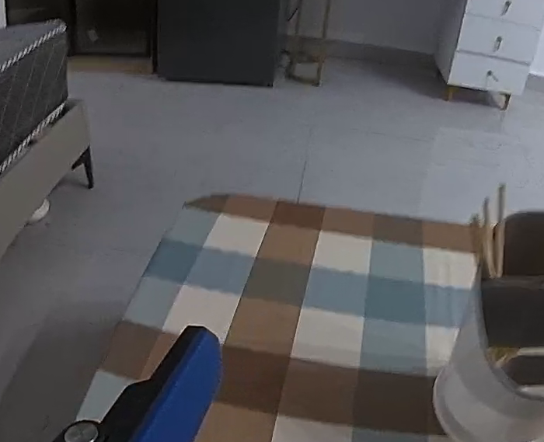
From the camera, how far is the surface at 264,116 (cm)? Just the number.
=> 162.1
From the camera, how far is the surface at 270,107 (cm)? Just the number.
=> 168.8
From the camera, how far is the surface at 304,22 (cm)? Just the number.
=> 207.2
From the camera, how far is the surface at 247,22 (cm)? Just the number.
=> 166.5
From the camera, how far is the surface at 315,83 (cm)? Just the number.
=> 187.0
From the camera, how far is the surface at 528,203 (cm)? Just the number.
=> 126.4
